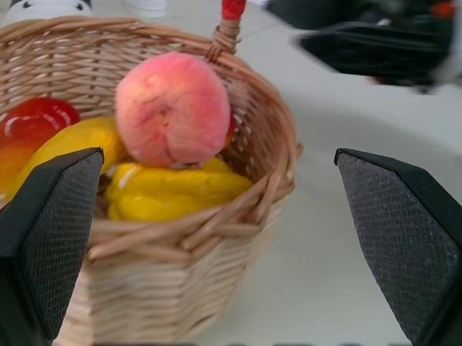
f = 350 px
**Question:** Hey, how wide's the pink peach near column 172, row 109?
A) 18 millimetres B) 27 millimetres C) 63 millimetres D) 41 millimetres
**Answer:** C) 63 millimetres

**Question:** Do you think the pink peach near column 172, row 109 or the red-orange mango-like fruit near column 25, row 135 is closer to the camera?
A) the red-orange mango-like fruit B) the pink peach
**Answer:** B) the pink peach

**Question:** Work out how far the yellow banana near column 171, row 188 is from the pink peach near column 172, row 109.
A) 158 millimetres B) 43 millimetres C) 82 millimetres D) 22 millimetres
**Answer:** B) 43 millimetres

